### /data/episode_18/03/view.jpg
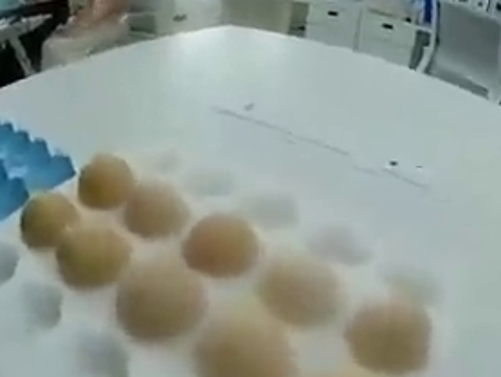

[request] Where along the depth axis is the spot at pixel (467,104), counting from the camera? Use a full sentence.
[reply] From the lens, the spot at pixel (467,104) is about 69.9 cm away.
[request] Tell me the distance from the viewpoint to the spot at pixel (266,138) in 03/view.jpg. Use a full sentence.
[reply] From where the picture was taken, the spot at pixel (266,138) in 03/view.jpg is about 42.1 cm away.
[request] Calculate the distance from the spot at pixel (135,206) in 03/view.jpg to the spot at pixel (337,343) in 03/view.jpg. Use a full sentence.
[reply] The segment joining the spot at pixel (135,206) in 03/view.jpg and the spot at pixel (337,343) in 03/view.jpg has a length of 14.7 cm.
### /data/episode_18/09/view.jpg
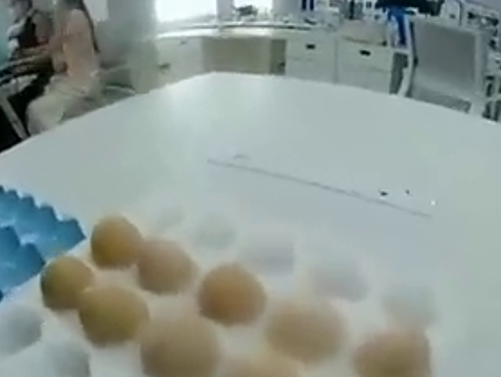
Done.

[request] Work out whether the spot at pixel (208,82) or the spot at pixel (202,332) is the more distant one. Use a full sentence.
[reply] Between the spot at pixel (202,332) and the spot at pixel (208,82), the one that lies farther from the camera is the spot at pixel (208,82).
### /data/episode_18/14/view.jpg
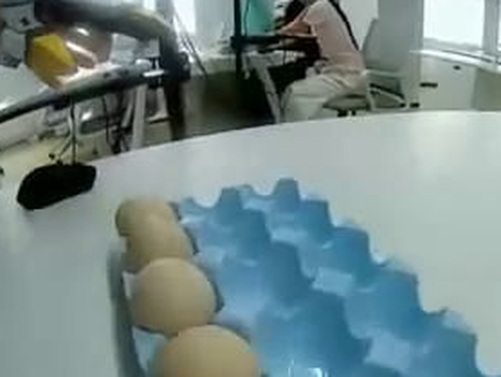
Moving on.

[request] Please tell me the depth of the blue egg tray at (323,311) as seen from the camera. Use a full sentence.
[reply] The camera's distance to the blue egg tray at (323,311) comes out to 16.9 cm.
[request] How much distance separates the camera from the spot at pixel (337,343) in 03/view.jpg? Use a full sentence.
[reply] The spot at pixel (337,343) in 03/view.jpg lies at roughly 16.5 cm from the camera.
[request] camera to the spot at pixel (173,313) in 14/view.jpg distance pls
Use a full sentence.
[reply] The depth of the spot at pixel (173,313) in 14/view.jpg is 15.3 cm.
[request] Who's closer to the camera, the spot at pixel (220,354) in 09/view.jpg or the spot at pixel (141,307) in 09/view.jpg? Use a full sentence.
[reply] Checking the spot at pixel (220,354) in 09/view.jpg against the spot at pixel (141,307) in 09/view.jpg, the one with less depth is the spot at pixel (220,354) in 09/view.jpg.
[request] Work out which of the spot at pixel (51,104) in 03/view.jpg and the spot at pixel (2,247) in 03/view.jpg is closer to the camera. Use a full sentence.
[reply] In the comparison between the spot at pixel (51,104) in 03/view.jpg and the spot at pixel (2,247) in 03/view.jpg, the closer to the camera is the spot at pixel (2,247) in 03/view.jpg.
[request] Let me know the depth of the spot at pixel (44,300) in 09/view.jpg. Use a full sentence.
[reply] The spot at pixel (44,300) in 09/view.jpg lies at roughly 22.7 cm from the camera.
